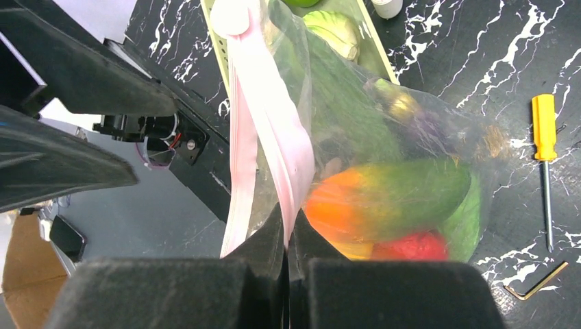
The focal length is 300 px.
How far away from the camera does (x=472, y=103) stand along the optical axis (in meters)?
0.346

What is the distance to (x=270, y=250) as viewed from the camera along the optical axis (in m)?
0.085

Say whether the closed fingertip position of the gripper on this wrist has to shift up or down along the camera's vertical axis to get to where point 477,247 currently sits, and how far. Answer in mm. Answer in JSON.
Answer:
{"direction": "down", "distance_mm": 75}

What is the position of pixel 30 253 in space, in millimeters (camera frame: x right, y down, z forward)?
(-949, 315, 1070)

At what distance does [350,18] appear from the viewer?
14.29 inches

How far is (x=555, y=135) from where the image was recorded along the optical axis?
30.8 centimetres

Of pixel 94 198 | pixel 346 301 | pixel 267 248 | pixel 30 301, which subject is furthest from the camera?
pixel 30 301

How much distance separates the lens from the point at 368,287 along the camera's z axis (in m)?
0.033

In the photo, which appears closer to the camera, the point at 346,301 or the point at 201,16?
the point at 346,301

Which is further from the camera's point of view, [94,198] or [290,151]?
[94,198]

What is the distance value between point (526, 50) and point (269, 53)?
1.132ft

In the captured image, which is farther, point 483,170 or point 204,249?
point 204,249

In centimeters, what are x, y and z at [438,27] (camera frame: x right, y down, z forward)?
(18.3, -17.3, 36.5)

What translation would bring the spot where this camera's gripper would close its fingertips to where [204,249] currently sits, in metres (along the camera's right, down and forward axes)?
(-0.152, 0.134, 0.398)

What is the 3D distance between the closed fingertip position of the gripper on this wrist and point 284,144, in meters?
0.055

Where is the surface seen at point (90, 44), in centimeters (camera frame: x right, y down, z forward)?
(-10.5, -6.4, 15.3)

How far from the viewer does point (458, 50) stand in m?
0.354

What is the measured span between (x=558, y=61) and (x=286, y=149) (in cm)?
36.6

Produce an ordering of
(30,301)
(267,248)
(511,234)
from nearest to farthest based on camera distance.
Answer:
(267,248) → (511,234) → (30,301)

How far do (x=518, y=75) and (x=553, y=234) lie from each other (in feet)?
0.572

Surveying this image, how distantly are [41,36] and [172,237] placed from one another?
1.639 feet

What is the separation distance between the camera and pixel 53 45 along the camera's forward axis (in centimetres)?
15.0

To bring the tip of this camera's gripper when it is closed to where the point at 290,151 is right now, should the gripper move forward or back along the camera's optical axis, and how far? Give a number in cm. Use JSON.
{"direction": "back", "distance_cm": 4.6}

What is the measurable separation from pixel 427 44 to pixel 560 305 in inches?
12.67

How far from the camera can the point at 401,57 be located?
0.386 metres

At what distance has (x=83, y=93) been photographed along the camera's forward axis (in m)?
0.171

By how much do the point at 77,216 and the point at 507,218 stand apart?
91.3 cm
